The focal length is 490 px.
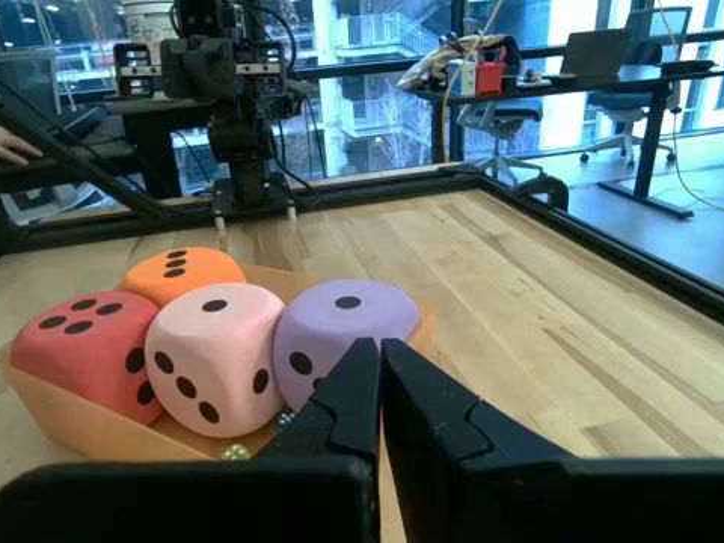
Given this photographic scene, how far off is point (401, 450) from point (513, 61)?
2.74 meters

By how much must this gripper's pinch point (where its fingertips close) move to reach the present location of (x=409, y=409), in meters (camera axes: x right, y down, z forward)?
(0.002, 0.003, -0.033)

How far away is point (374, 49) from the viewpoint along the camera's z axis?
322.1cm

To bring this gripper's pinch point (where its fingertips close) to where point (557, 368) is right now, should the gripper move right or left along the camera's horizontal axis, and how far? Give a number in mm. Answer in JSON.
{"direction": "right", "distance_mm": 142}

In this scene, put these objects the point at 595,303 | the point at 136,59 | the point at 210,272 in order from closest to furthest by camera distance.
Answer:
the point at 210,272
the point at 595,303
the point at 136,59

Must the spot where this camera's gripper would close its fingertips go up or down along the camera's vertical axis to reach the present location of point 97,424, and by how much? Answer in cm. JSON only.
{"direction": "down", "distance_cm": 7.3}

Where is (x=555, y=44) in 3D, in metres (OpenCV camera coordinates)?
(1.170, -1.375, 2.962)

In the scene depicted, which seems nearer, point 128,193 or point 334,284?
point 334,284

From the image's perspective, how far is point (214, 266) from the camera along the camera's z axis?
1.309ft

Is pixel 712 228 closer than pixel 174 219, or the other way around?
pixel 174 219

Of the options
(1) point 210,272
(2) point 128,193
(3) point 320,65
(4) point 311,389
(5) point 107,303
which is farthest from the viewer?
(3) point 320,65

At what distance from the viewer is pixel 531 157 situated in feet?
13.08

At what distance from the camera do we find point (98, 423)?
0.28 meters

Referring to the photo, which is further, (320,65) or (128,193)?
(320,65)

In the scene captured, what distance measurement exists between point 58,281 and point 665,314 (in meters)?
0.65

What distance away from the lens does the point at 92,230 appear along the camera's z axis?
69.4 centimetres

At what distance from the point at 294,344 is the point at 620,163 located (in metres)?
4.22

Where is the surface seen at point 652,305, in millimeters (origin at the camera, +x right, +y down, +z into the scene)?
(261, 31, 446)

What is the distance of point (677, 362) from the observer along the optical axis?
37.1 cm

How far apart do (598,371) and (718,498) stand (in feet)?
1.21

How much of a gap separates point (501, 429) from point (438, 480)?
0.036 feet

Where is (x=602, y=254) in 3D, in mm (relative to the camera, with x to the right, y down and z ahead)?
(262, -19, 540)

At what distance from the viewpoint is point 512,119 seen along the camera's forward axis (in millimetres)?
3449

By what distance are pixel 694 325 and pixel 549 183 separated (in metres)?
0.34

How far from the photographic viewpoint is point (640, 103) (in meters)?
3.24

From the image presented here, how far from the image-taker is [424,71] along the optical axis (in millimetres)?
2709

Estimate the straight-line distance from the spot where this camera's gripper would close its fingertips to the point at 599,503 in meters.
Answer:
0.07
